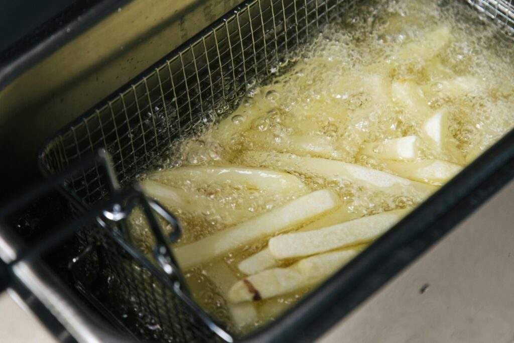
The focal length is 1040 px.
Physically, the french fry at x=339, y=173 is about 3.7 inches in length.
The distance between the lens and the french fry at x=339, y=173 is 20.3 inches.
